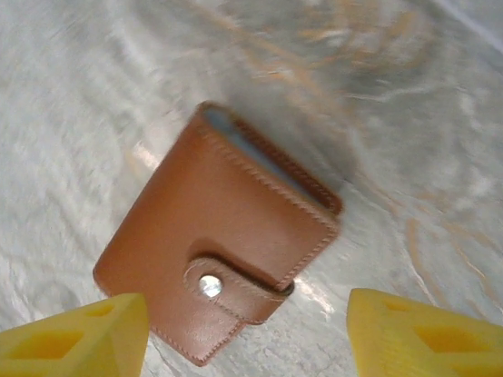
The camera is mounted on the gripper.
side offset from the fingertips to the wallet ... Left: 6 millimetres
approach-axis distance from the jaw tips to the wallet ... 47 millimetres
